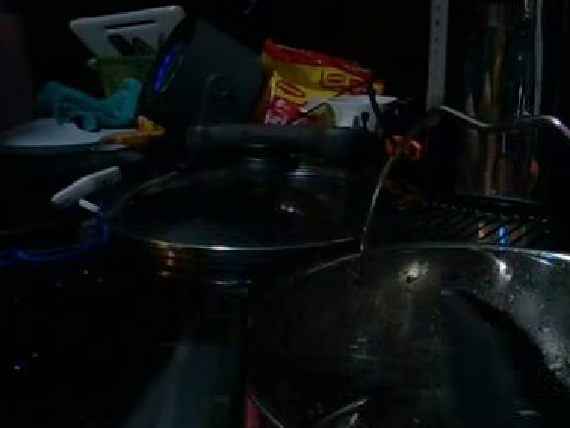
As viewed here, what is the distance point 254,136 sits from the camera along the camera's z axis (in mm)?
561

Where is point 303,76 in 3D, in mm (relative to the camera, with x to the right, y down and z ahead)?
(21, -161, 716)

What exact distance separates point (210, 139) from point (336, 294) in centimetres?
37.4

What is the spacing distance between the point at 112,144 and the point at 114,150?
2.5cm

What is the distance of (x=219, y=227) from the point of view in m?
0.467

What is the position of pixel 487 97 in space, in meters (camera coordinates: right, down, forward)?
(0.130, -0.075, 0.391)

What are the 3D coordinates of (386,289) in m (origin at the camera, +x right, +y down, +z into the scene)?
(0.041, 0.030, 0.248)

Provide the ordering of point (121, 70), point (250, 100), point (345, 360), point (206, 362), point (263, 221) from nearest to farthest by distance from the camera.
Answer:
point (206, 362) → point (345, 360) → point (263, 221) → point (250, 100) → point (121, 70)

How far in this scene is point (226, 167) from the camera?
1.886 feet

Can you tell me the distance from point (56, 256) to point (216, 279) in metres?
0.127

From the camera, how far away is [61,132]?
856 mm

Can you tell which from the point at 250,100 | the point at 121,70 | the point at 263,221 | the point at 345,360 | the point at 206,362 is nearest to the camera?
the point at 206,362

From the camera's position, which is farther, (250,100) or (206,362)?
(250,100)

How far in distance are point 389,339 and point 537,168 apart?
0.653 ft

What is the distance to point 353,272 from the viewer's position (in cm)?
24.3

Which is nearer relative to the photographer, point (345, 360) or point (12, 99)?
point (345, 360)

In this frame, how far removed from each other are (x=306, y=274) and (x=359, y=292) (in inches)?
1.06

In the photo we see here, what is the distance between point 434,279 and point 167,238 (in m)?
0.242

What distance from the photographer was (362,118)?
2.060 ft

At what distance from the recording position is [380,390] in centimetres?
24.4

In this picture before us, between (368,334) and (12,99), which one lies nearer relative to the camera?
(368,334)

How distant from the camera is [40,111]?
0.909 metres

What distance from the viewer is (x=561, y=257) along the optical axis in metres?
0.230
